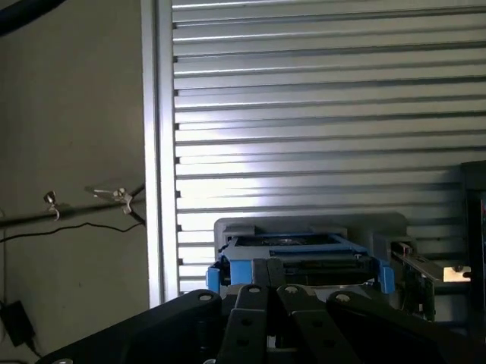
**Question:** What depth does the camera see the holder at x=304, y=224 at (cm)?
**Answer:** Approximately 34.1 centimetres

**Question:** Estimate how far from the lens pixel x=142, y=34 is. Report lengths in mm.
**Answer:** Approximately 357 millimetres

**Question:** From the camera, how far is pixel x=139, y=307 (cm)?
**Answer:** Approximately 124.7 centimetres

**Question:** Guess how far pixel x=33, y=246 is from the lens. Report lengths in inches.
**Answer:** Approximately 51.2 inches

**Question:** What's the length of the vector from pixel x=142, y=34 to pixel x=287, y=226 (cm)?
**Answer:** Approximately 28.7 centimetres

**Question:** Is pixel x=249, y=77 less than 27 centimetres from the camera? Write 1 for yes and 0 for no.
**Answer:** 0

